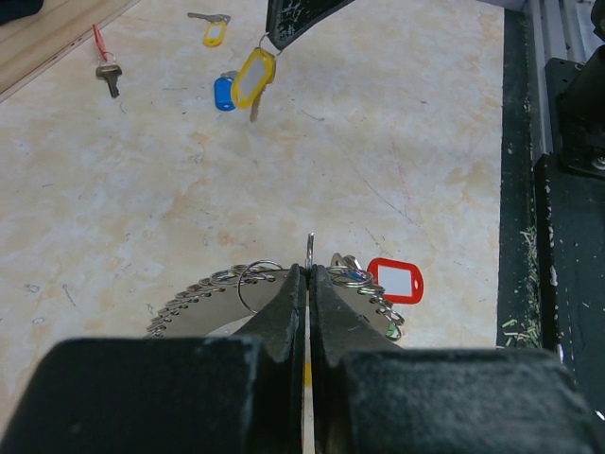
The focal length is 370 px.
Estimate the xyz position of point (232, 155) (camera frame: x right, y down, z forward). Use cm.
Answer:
(-6.7, -6.4, 32.8)

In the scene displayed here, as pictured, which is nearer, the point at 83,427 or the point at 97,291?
the point at 83,427

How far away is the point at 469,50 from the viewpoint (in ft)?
1.53

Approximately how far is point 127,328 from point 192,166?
143 mm

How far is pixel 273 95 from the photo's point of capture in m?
0.38

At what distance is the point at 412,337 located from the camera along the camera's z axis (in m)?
0.25

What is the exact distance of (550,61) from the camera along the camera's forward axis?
45.4cm

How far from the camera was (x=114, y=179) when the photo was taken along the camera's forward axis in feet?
0.99

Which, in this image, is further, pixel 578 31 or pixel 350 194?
pixel 578 31

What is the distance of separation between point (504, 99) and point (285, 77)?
0.26m

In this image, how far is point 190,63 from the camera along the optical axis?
0.40 metres

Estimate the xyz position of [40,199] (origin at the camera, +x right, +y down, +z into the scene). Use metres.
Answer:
(-0.208, -0.022, 0.285)

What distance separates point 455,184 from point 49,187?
1.120ft

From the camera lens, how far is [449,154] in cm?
35.5

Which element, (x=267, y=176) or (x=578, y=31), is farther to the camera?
(x=578, y=31)

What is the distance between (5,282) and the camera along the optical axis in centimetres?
24.5

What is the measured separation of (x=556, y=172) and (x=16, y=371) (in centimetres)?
45.3

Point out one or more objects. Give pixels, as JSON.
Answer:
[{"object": "grey ridged chain-like metal keyring", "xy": [198, 304]}, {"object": "red plastic tag", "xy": [395, 281]}]
